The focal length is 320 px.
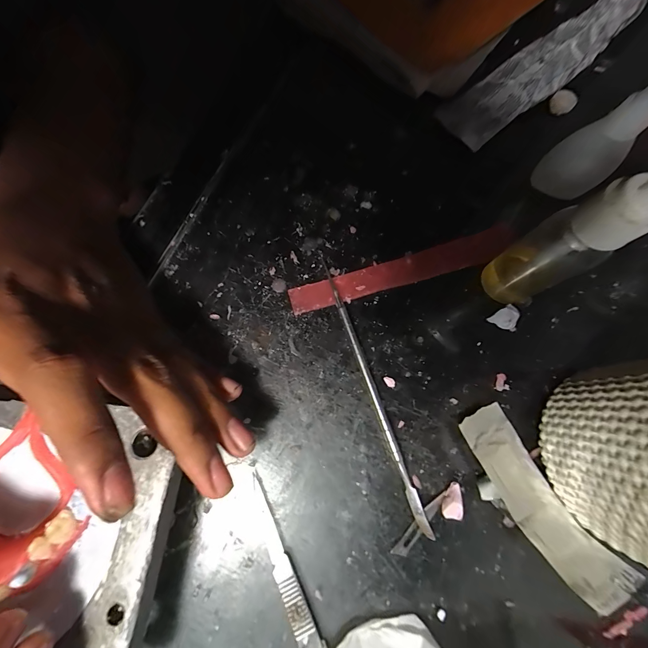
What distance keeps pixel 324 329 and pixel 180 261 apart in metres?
0.10

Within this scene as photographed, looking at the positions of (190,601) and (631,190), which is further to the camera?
(190,601)

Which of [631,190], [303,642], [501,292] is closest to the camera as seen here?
[631,190]

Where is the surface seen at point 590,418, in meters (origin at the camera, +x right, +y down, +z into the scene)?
(0.116, 0.040, 0.146)

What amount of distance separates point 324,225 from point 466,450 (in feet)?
0.51

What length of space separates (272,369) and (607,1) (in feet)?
1.10

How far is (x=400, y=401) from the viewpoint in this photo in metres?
0.18

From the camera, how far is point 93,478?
0.323 feet

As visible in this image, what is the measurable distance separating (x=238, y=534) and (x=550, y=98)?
0.33 metres

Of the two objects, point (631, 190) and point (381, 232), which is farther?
point (381, 232)

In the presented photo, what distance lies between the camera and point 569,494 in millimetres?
158

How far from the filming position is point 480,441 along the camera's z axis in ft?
0.57

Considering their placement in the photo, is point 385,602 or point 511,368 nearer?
point 385,602

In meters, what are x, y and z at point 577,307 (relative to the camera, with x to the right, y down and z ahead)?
(0.151, -0.011, 0.196)

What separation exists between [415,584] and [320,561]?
0.155ft

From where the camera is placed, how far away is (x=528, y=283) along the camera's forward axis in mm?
174

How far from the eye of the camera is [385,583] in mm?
164

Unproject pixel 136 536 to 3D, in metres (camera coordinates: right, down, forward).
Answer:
(-0.075, 0.083, 0.128)

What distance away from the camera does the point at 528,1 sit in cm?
21.3

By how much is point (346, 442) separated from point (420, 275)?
108 millimetres

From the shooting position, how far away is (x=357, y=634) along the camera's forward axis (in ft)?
0.52

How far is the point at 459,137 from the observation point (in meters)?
0.21

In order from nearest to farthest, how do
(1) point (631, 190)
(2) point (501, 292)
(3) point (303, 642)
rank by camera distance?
(1) point (631, 190) → (3) point (303, 642) → (2) point (501, 292)
